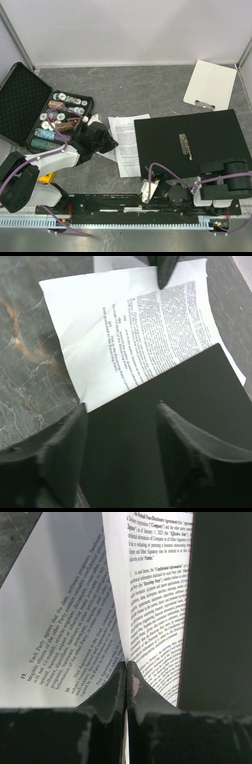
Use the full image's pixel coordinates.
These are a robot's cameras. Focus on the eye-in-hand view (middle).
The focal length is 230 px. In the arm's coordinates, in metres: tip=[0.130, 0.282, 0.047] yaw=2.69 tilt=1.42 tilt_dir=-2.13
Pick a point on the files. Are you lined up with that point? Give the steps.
Files: pixel (127, 329)
Going straight down, the gripper lands at: (93, 423)
Offset right in the image: about 0.024 m
Offset up in the image: about 0.097 m
Image right, in the arm's axes = (cos(yaw), sin(yaw)) = (cos(2.69), sin(2.69)) = (-0.900, 0.436)
Image up, in the arm's axes = (-sin(yaw), cos(yaw)) = (-0.436, -0.900)
Move = offset right * image right + offset up * image up = 0.024 * (-0.900, 0.436) + 0.097 * (-0.436, -0.900) = (-0.064, -0.077) m
New position = tip + move = (0.130, 0.282) + (-0.064, -0.077) = (0.066, 0.205) m
Distance to move = sqrt((-0.064)^2 + (-0.077)^2) = 0.100 m
Lined up (within 0.02 m)? 0.100 >= 0.02, so no
